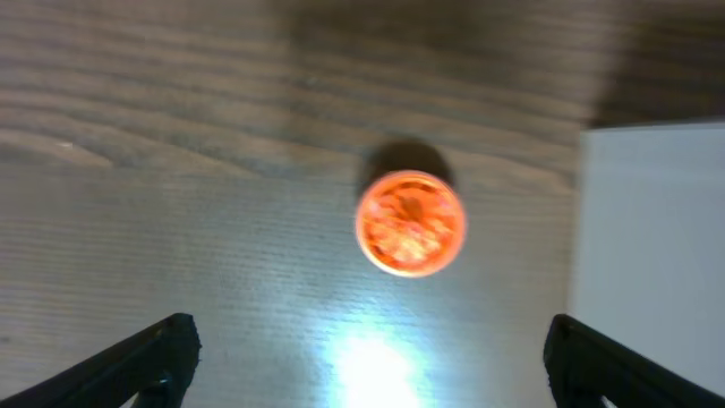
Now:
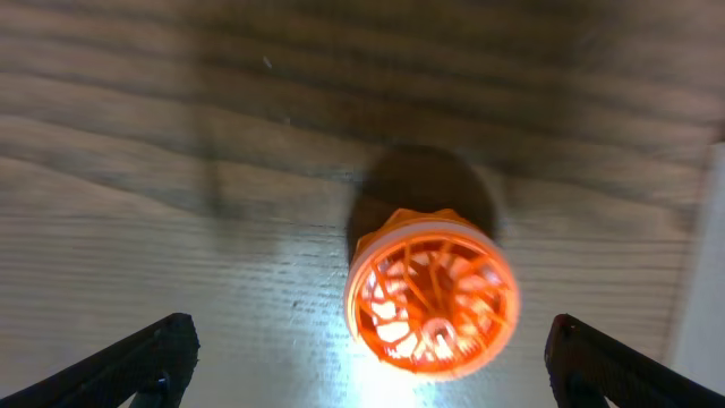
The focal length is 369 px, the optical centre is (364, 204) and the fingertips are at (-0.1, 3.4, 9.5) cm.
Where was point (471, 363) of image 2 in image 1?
[435, 262]
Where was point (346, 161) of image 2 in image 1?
[357, 142]
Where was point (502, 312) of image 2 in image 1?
[454, 227]
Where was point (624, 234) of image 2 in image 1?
[533, 189]
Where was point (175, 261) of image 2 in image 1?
[244, 207]
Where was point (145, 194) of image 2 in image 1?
[230, 161]
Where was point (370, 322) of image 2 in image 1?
[371, 236]
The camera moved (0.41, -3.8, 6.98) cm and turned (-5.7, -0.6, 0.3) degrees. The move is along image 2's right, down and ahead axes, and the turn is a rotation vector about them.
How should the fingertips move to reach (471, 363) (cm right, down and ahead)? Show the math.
In image 1: (435, 262)
Lens distortion: small
With the camera's turn undone = (435, 262) rotated by (5.7, 0.6, -0.3) degrees = (438, 225)
Disparity in y = 225 - 363 = -138 px
Pixels from centre = 225 - 204 = 21 px
Depth = (focal length · move down - pixels from centre · move ahead) / disparity = (369 · (-3.8) - 21 · 6.98) / (-138) = (-1402.2 - 146.58) / (-138) = -1548.78 / (-138) = 11.2 cm
Right of the camera = (x - centre x) · depth / focal length = (471 - 364) · 11.2 / 369 = 3.2 cm
Down from the camera = (y - centre y) · depth / focal length = (363 - 204) · 11.2 / 369 = 4.8 cm
From the fingertips = (right, down, depth) - fingertips = (3.2, 4.8, 11.2) - (-0.1, 3.4, 9.5) = (3.3, 1.4, 1.7) cm
Would closing now pinch that exact spot? no
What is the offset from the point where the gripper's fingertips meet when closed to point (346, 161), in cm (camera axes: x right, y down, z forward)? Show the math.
In image 1: (357, 142)
Lens distortion: small
With the camera's turn undone = (357, 142) rotated by (5.7, 0.6, -0.3) degrees = (360, 104)
Disparity in y = 104 - 161 = -57 px
Pixels from centre = 104 - 204 = -100 px
Depth = (focal length · move down - pixels from centre · move ahead) / disparity = (369 · (-3.8) - (-100) · 6.98) / (-57) = (-1402.2 - (-698)) / (-57) = -704.2 / (-57) = 12.4 cm
Right of the camera = (x - centre x) · depth / focal length = (346 - 364) · 12.4 / 369 = -0.6 cm
Down from the camera = (y - centre y) · depth / focal length = (161 - 204) · 12.4 / 369 = -1.4 cm
From the fingertips = (right, down, depth) - fingertips = (-0.6, -1.4, 12.4) - (-0.1, 3.4, 9.5) = (-0.5, -4.8, 2.9) cm
Would closing now pinch that exact spot? no
